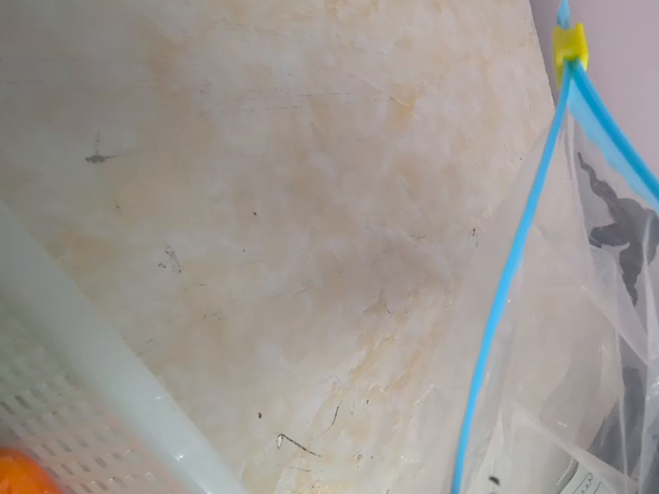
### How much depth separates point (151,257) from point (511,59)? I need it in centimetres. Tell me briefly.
It's 27 cm farther away.

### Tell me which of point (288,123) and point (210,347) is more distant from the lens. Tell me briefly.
Point (288,123) is further.

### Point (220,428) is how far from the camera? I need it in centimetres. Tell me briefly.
Close to 27 cm.

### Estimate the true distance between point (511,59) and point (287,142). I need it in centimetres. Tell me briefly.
roughly 36 cm

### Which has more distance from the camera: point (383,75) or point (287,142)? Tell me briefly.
The farther one is point (383,75).

